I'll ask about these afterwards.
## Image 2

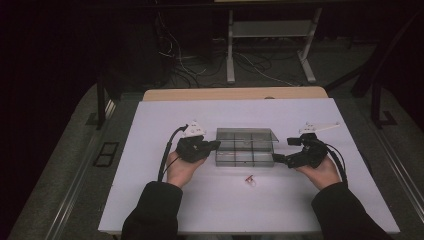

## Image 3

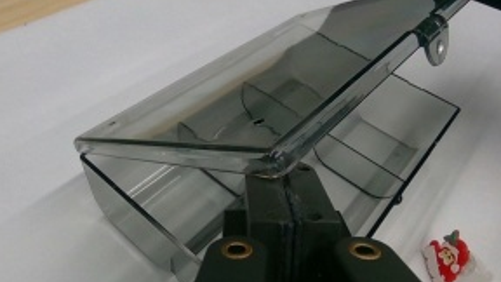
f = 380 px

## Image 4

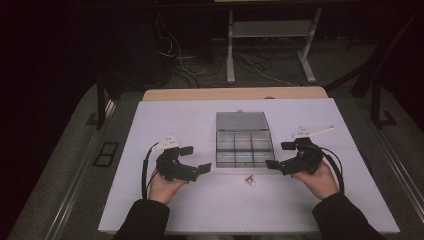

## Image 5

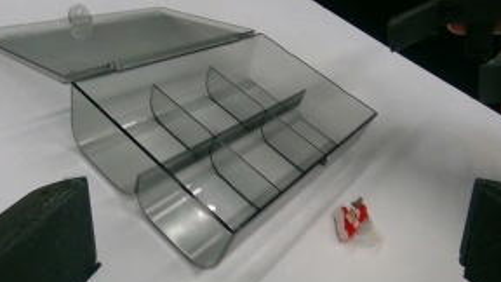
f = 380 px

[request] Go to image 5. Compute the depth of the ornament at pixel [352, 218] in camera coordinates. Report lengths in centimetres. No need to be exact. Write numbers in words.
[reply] twenty-five centimetres
